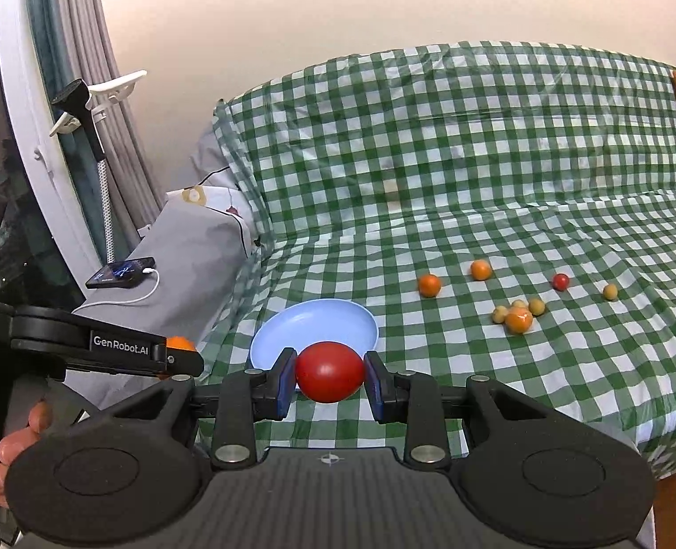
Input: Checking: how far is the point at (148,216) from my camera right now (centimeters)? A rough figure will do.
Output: I'd estimate 98 centimeters.
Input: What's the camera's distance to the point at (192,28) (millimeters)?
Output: Looks like 788 millimeters.
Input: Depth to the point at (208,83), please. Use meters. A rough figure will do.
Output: Approximately 0.89 meters.
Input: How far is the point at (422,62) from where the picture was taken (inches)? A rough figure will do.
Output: Estimated at 26 inches.
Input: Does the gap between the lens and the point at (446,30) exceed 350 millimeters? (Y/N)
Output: Y
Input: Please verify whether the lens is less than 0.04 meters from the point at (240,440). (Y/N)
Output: N
